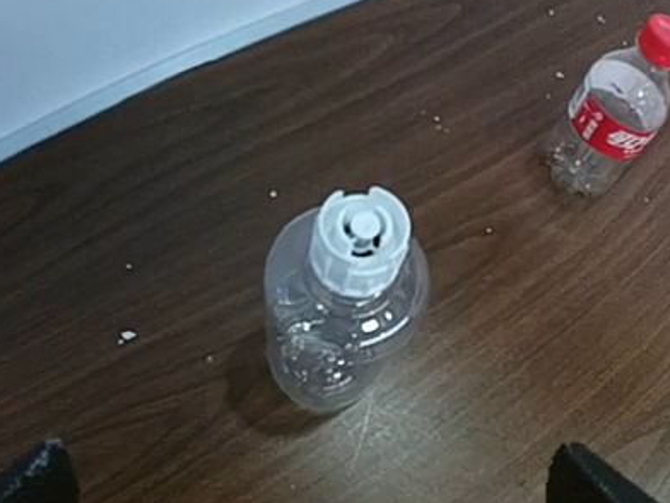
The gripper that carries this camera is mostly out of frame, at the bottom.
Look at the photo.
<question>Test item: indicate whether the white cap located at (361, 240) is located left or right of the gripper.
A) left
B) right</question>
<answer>B</answer>
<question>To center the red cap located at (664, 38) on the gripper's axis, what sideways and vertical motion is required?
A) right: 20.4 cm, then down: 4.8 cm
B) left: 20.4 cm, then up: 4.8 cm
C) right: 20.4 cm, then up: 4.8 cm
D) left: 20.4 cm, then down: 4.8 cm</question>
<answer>C</answer>
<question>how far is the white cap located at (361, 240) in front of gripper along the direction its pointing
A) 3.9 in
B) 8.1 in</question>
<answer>A</answer>
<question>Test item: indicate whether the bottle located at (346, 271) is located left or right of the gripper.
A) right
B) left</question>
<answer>A</answer>
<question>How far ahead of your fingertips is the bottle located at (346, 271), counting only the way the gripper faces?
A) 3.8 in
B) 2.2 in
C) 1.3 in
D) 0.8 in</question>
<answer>A</answer>
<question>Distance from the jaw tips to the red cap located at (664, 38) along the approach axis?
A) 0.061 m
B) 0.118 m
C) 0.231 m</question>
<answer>C</answer>
